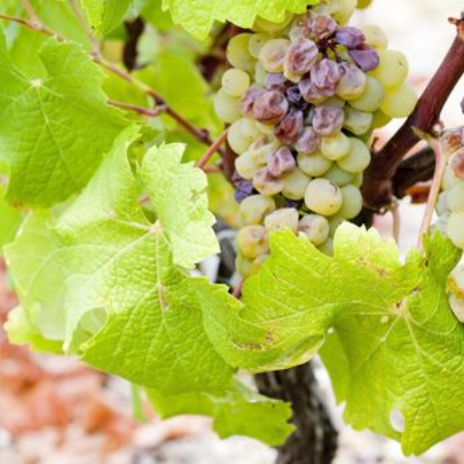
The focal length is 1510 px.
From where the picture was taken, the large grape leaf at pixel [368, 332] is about 67.0 cm away.
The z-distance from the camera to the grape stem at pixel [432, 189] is 65.7 cm.
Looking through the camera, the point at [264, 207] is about 66.6 cm away.
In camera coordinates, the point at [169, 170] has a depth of 64.2 cm.
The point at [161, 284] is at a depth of 67.0 cm.
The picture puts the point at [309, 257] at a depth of 62.5 cm.
